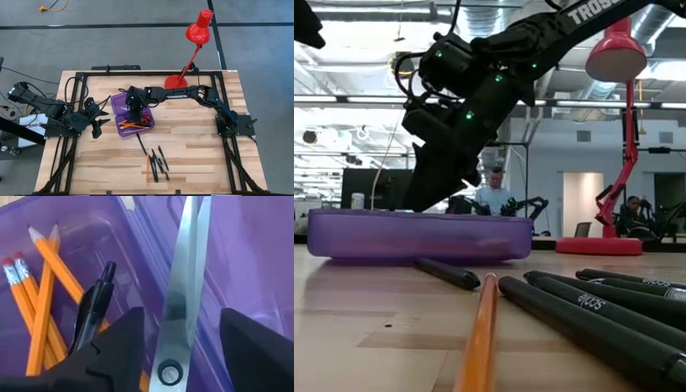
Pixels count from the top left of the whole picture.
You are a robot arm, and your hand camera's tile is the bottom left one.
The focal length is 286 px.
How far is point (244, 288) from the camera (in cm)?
16.7
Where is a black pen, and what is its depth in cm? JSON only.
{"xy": [93, 299], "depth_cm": 15.0}
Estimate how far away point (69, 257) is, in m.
0.182
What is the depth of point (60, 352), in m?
0.157
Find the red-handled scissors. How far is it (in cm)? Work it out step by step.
Location: (186, 259)
Opposite edges: (164, 302), (199, 307)
Size in pixels = √((199 − 164)² + (307 − 302)²) = 35 px
True size ≈ 1.6 cm
Depth = focal length × true size / size in pixels = 286 × 1.6 / 35 = 13.1 cm
